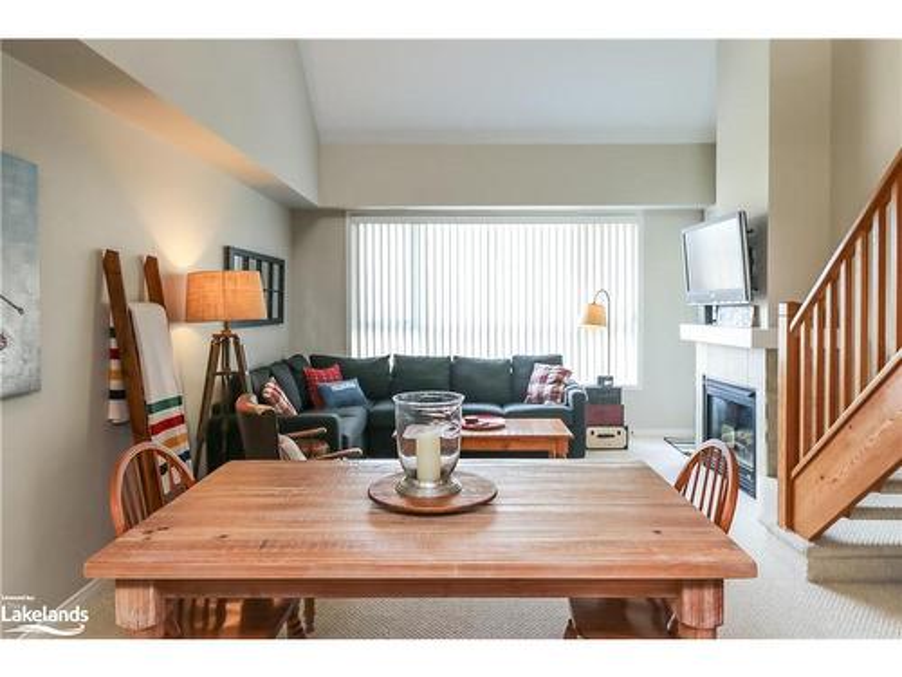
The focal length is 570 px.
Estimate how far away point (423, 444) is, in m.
1.600
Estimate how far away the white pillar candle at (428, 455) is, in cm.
160.0
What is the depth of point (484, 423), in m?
4.125
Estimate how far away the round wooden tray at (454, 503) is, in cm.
155.7
